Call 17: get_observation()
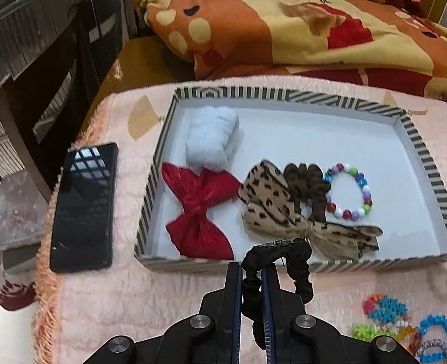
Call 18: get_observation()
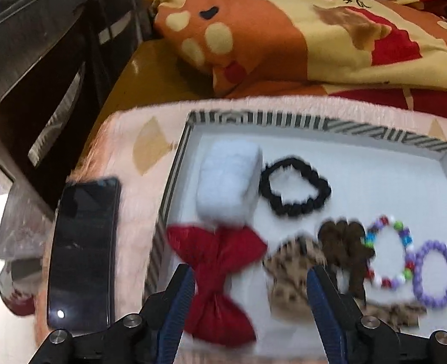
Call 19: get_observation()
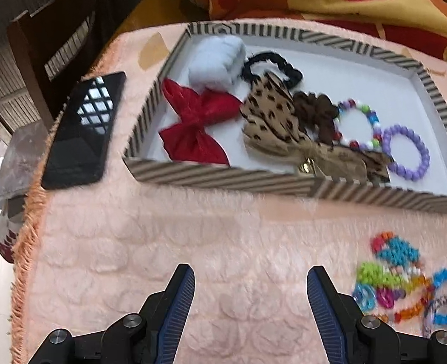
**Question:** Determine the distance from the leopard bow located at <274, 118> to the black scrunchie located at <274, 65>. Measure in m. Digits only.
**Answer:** 0.130

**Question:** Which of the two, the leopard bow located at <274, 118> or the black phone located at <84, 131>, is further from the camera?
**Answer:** black phone

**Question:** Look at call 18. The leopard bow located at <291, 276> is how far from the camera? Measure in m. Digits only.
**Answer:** 0.164

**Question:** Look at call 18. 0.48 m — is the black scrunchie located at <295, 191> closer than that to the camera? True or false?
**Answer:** True.

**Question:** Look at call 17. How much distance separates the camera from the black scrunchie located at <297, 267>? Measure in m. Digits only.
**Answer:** 0.131

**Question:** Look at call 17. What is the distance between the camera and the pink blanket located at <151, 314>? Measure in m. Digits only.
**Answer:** 0.200

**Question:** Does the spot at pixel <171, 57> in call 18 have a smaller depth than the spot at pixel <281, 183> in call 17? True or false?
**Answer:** False.

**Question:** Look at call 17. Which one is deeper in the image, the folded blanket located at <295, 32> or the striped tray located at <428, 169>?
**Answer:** folded blanket

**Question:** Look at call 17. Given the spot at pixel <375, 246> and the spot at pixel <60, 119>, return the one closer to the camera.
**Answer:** spot at pixel <375, 246>

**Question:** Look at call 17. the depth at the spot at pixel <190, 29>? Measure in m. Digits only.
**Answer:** 0.307

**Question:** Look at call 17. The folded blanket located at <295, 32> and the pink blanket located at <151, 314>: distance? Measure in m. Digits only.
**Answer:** 0.375

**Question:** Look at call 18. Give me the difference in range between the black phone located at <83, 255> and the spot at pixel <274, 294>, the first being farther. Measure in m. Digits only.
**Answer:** 0.052

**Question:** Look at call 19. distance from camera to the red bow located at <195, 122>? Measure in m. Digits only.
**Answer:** 0.219

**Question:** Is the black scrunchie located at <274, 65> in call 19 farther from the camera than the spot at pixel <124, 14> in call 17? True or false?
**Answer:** False.

